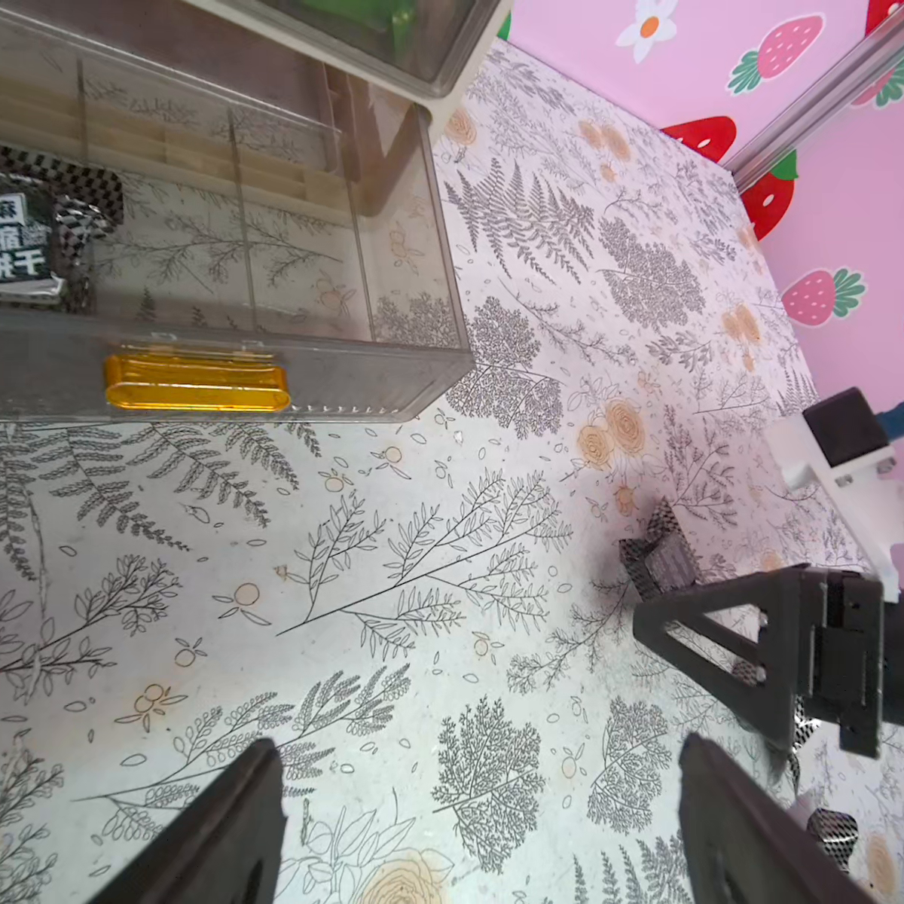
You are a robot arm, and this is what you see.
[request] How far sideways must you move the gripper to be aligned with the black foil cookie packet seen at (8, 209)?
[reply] Left by 5.9 in
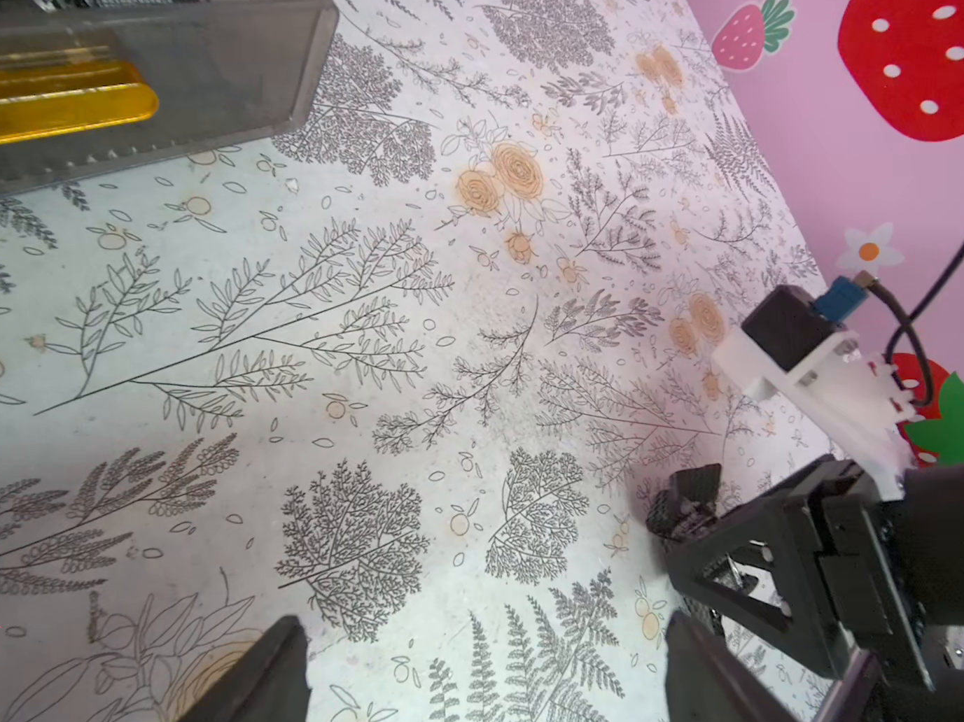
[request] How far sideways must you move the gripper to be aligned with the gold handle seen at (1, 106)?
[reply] Left by 5.6 in
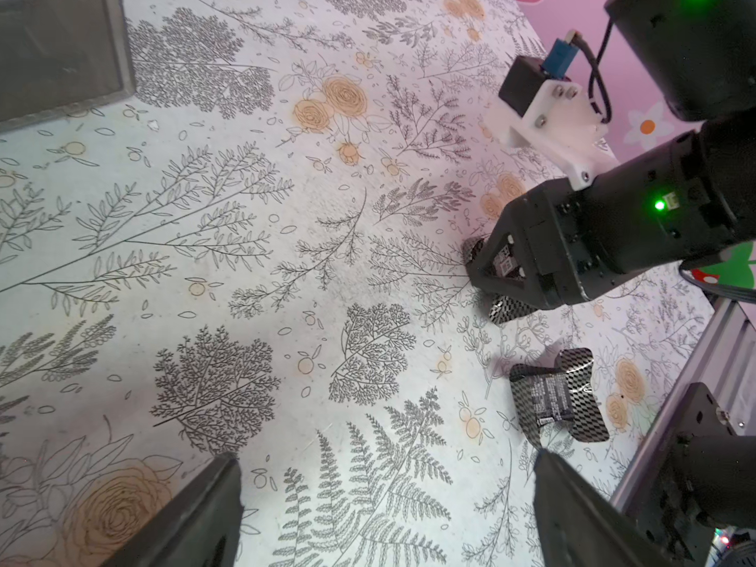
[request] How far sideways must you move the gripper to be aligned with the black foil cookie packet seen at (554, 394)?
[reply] Right by 4.7 in
